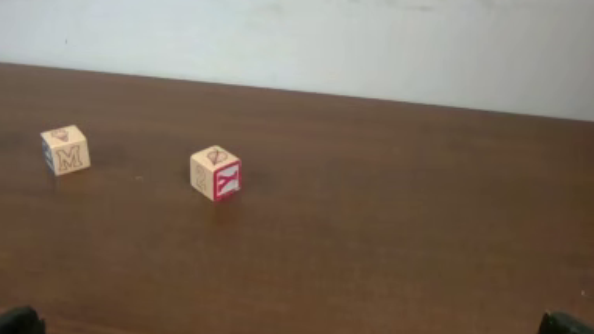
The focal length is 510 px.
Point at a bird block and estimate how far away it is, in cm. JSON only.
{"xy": [217, 166], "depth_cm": 40.8}
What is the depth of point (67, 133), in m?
0.44
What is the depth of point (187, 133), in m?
0.52
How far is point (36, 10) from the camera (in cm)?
62.4
